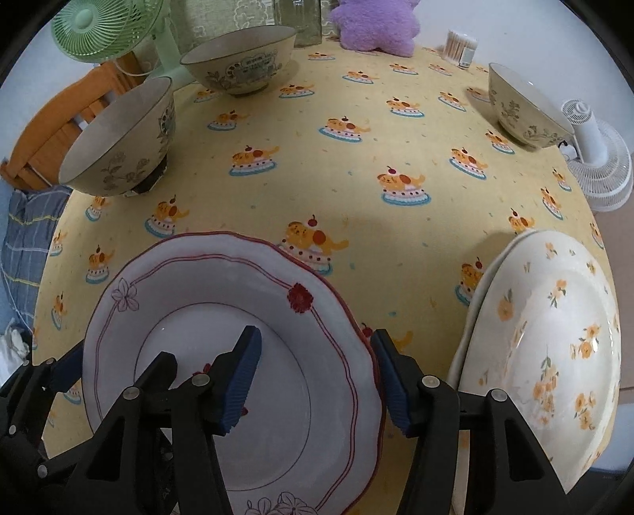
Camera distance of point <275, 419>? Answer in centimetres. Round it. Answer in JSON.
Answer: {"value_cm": 11}
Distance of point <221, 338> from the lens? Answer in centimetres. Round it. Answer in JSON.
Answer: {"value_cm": 12}
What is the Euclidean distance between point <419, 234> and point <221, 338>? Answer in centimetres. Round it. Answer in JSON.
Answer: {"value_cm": 14}
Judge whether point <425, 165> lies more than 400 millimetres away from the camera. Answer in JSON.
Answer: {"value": false}
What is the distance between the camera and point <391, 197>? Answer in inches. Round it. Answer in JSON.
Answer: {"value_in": 6}
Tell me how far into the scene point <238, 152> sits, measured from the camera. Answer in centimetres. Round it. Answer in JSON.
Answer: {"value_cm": 18}
